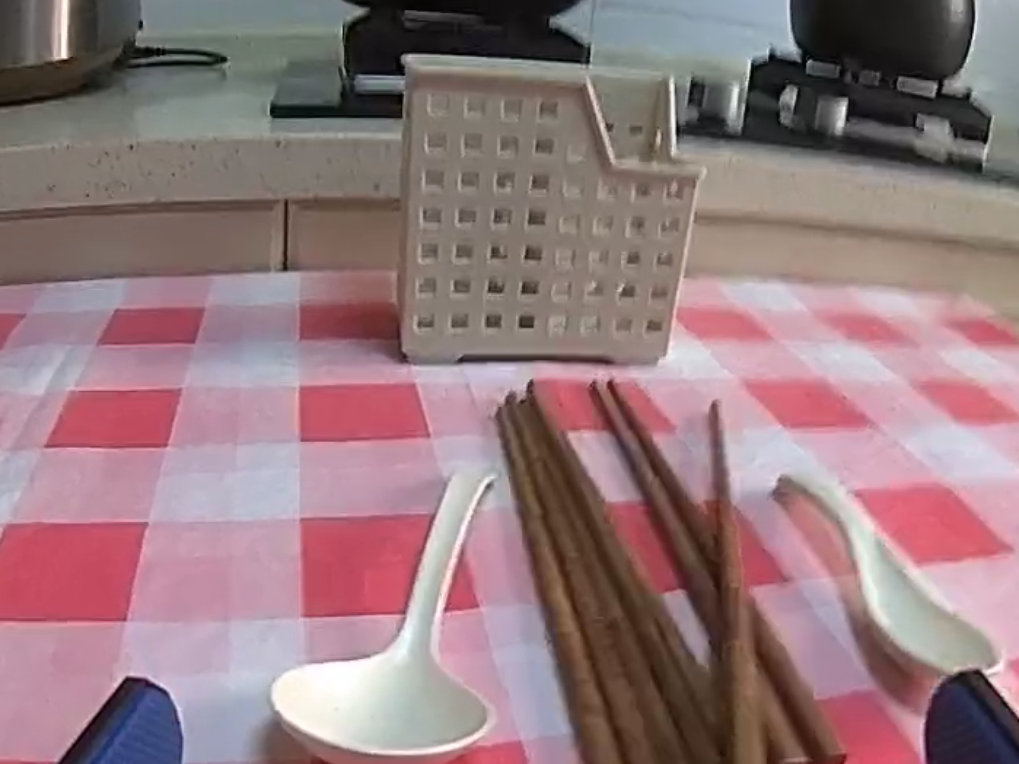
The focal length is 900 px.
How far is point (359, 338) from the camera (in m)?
0.476
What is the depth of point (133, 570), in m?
0.276
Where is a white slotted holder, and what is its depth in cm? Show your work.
Location: (544, 181)
Endpoints: (402, 208), (691, 217)
Apparent size = sqrt((691 - 402)**2 + (217 - 208)**2) = 289 px
Actual size ~ 14.3 cm
Depth = focal length * actual size / apparent size = 900 * 14.3 / 289 = 44.5 cm
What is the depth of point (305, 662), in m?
0.251
